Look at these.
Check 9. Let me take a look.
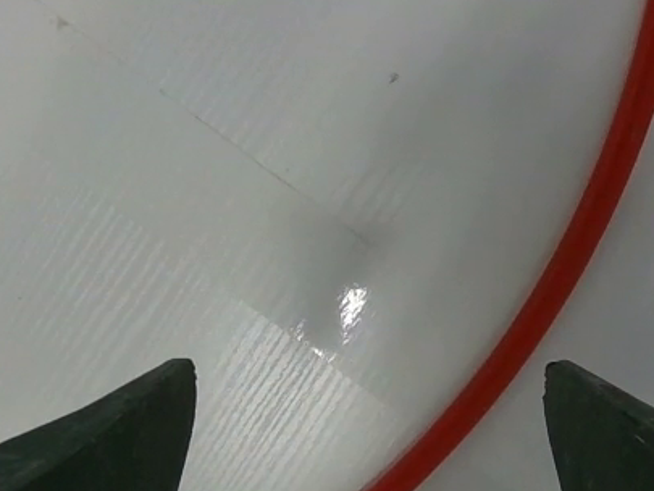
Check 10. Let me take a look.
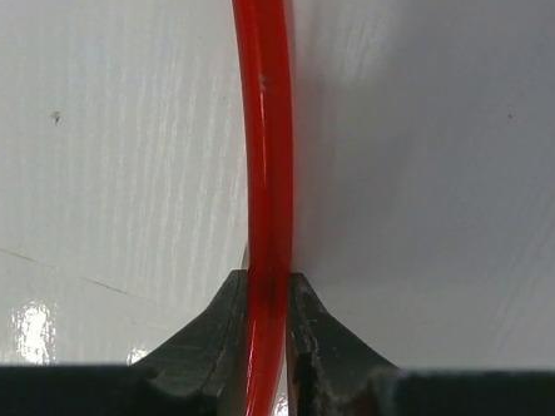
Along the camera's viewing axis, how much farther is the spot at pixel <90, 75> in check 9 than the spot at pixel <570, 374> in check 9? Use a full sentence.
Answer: The spot at pixel <90, 75> in check 9 is 0.13 m farther back.
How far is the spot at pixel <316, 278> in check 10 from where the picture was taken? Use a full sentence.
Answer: The camera is 0.15 m from the spot at pixel <316, 278> in check 10.
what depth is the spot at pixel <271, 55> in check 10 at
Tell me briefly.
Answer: 0.13 m from the camera.
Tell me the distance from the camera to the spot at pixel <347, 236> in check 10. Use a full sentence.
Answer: The camera is 0.14 m from the spot at pixel <347, 236> in check 10.
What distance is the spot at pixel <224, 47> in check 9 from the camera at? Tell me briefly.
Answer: Somewhere near 0.25 m.
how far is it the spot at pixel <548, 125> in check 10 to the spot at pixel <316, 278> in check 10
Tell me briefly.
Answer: About 0.07 m, straight-line.
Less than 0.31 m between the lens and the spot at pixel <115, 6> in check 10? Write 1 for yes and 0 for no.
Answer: 1
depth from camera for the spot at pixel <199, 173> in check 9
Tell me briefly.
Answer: Around 0.25 m.
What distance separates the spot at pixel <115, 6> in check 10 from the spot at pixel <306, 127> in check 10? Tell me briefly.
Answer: Roughly 0.06 m in a straight line.
